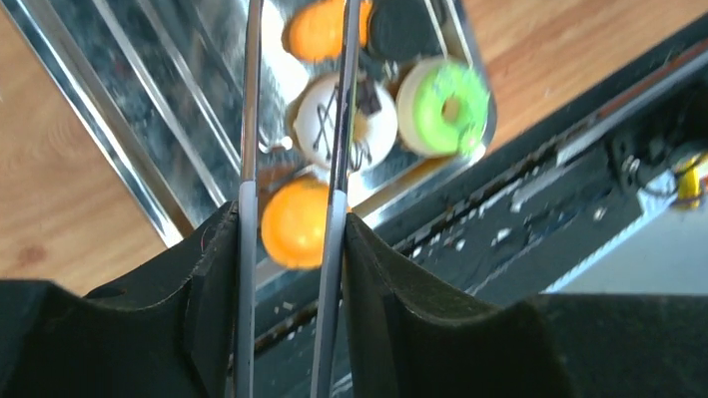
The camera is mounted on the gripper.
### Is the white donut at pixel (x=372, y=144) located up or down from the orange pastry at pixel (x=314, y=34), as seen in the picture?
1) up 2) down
2

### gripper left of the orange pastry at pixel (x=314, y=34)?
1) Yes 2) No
1

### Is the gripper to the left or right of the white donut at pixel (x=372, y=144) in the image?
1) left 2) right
1

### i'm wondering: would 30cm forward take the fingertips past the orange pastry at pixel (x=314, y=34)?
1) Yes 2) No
1

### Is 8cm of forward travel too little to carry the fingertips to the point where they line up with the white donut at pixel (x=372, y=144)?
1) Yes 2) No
1

